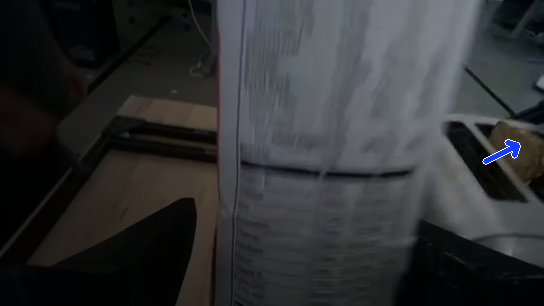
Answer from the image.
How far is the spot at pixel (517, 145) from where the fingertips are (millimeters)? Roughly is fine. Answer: 372 mm
